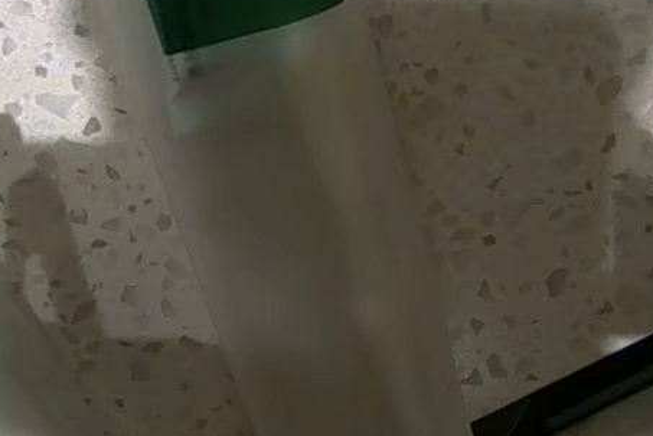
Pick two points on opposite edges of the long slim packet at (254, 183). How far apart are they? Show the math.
Actual size ≈ 3.7 cm
Edges: (174, 213), (395, 133)
Apparent size = √((395 − 174)² + (213 − 133)²) = 235 px
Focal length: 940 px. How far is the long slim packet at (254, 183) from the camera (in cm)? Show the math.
Depth = focal length × actual size / apparent size = 940 × 3.7 / 235 = 14.8 cm
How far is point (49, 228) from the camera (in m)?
0.16
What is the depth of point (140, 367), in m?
0.17
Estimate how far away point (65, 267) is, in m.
0.16
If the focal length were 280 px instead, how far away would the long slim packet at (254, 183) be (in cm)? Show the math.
Depth = focal length × actual size / apparent size = 280 × 3.7 / 235 = 4.4 cm
